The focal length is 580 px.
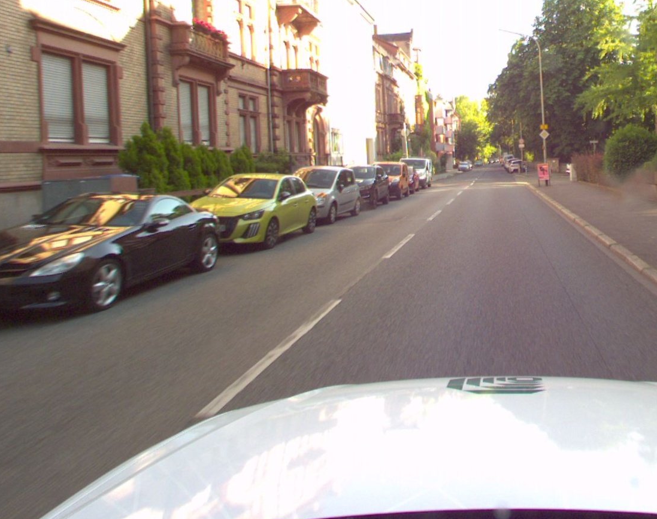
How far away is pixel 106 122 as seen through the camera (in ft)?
56.5

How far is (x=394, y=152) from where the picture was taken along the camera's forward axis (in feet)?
179

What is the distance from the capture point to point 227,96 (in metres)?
23.1

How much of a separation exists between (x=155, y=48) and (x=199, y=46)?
1.97m

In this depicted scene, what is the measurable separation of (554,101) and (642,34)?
13495mm

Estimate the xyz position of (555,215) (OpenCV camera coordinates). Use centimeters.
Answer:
(620, -107, 1513)

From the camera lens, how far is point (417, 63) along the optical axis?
236ft

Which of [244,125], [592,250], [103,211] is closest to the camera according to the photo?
[592,250]

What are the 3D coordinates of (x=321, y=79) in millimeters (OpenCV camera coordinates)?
(-292, -8938, 29529)

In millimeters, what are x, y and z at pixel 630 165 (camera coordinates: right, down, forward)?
(11356, -3302, 19866)

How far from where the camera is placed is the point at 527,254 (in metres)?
9.00

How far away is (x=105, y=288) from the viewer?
805 cm

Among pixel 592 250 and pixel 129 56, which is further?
pixel 129 56

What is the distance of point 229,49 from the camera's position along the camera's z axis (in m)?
23.3

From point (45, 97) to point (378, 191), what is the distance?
10.6 m

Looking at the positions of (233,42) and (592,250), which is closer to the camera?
(592,250)

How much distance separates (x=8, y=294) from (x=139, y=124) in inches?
376

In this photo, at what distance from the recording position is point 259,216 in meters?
12.0

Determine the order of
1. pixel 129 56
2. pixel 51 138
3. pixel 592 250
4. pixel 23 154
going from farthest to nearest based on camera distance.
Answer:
pixel 129 56 > pixel 51 138 > pixel 23 154 > pixel 592 250

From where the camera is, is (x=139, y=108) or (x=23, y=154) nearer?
(x=23, y=154)

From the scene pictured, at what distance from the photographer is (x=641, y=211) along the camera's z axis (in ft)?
44.5

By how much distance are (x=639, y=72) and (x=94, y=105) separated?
35.7 m

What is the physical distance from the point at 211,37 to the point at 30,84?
7834 millimetres
